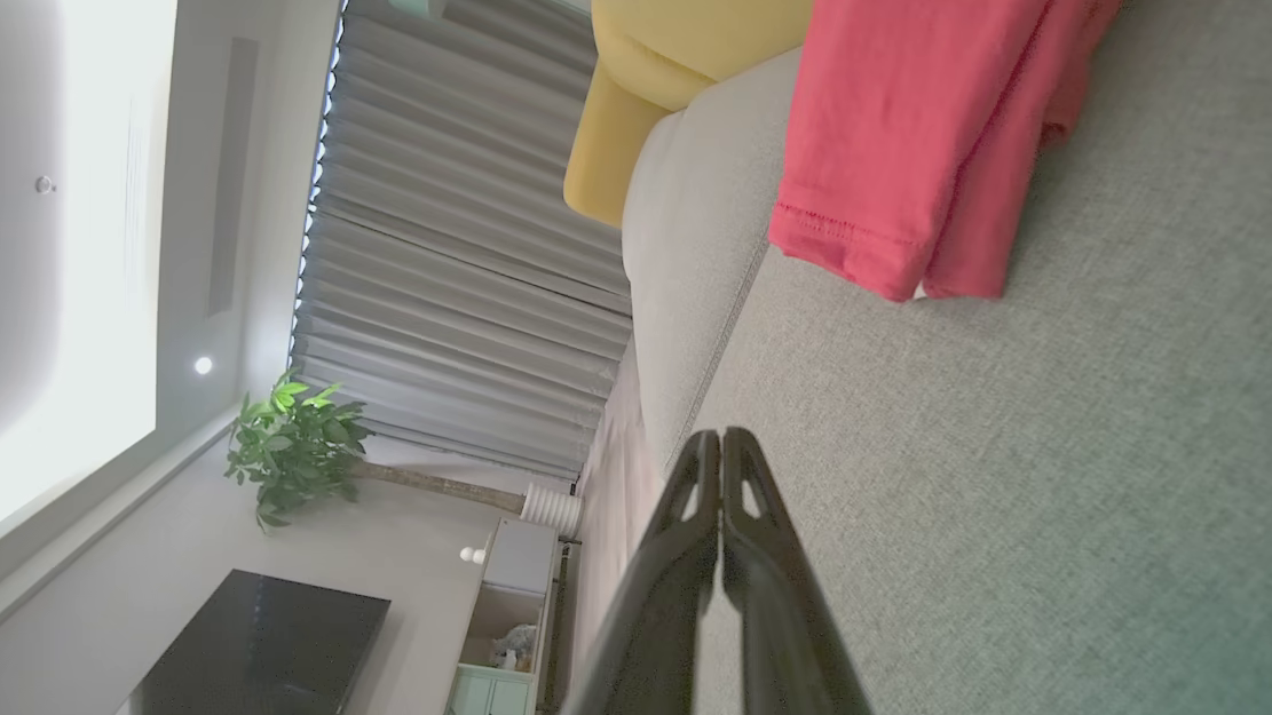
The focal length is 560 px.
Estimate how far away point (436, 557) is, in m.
3.172
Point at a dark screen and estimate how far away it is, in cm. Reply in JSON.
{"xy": [246, 677], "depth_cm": 214.8}
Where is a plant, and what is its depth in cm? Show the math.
Position in the image: (285, 442)
Edges: (249, 483), (361, 406)
Size in pixels = sqrt((361 - 249)**2 + (483 - 406)**2) = 136 px
Real size ~ 71.8 cm
Distance = focal length * real size / size in pixels = 560 * 71.8 / 136 = 295.6 cm
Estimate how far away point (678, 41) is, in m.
1.137
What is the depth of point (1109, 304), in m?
0.138
